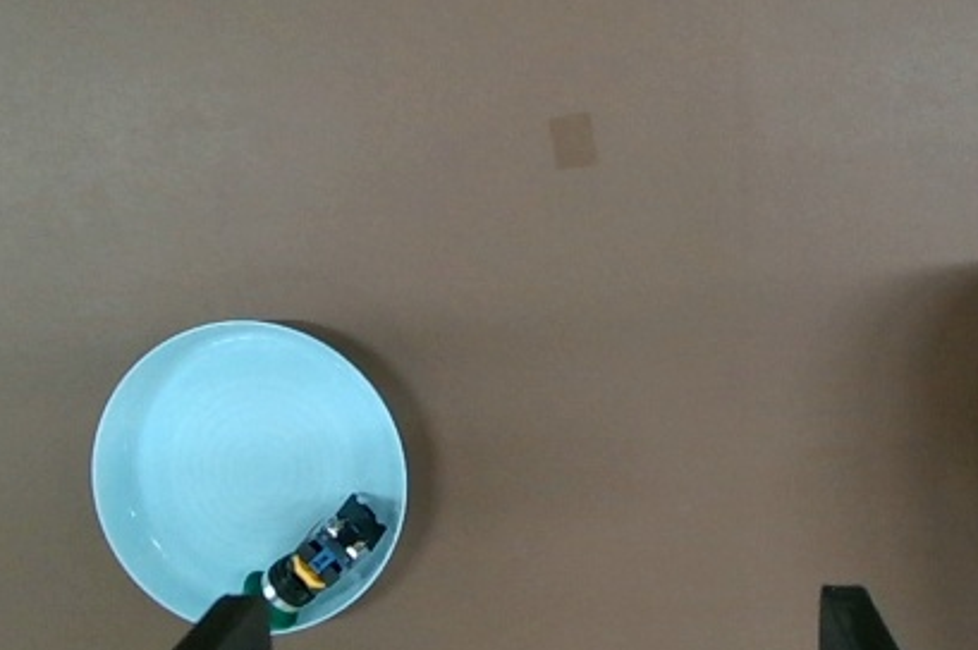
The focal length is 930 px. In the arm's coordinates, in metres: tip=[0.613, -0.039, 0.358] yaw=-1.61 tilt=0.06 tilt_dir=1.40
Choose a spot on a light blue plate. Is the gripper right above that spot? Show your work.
Light blue plate: at (245, 426)
Where the gripper would land: (629, 314)
Offset right in the image: about -0.226 m
Offset up in the image: about -0.064 m
Image right, in the arm's axes = (cos(yaw), sin(yaw)) = (cos(-1.61), sin(-1.61)) = (-0.039, -0.999)
Image up, in the arm's axes = (-sin(yaw), cos(yaw)) = (0.999, -0.039)
Move = offset right * image right + offset up * image up = -0.226 * (-0.039, -0.999) + (-0.064) * (0.999, -0.039) = (-0.055, 0.228) m
Target = tip + move = (0.613, -0.039) + (-0.055, 0.228) = (0.558, 0.189) m
Length of the move = sqrt((-0.055)^2 + 0.228^2) = 0.235 m
Lined up (within 0.02 m)? 0.235 >= 0.02, so no
